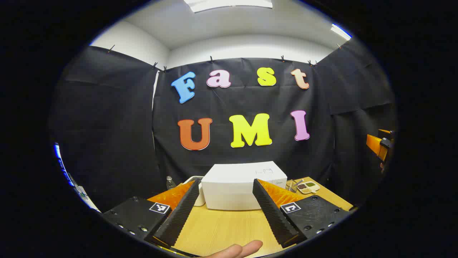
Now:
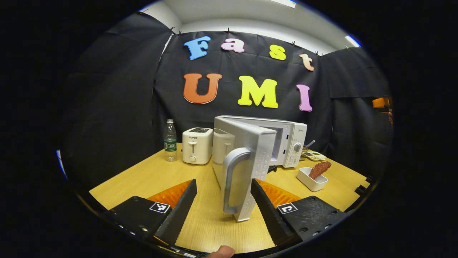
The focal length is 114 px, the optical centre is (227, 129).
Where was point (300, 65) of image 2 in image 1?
[293, 86]
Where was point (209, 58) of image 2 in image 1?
[197, 100]
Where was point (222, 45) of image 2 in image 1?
[208, 81]
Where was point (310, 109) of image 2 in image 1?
[307, 136]
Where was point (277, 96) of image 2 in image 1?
[270, 131]
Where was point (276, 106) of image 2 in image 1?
[270, 142]
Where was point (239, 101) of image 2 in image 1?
[232, 145]
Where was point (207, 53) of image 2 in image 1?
[195, 94]
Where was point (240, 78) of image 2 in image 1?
[230, 119]
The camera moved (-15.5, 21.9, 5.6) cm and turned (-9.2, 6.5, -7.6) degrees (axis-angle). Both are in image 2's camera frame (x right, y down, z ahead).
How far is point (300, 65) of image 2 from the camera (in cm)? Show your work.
Match in image 1: (293, 86)
Lens distortion: too large to triangulate
Depth by eye ≈ 78.8 cm
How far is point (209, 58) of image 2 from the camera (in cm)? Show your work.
Match in image 1: (197, 100)
Lens distortion: too large to triangulate
Depth by eye ≈ 78.6 cm
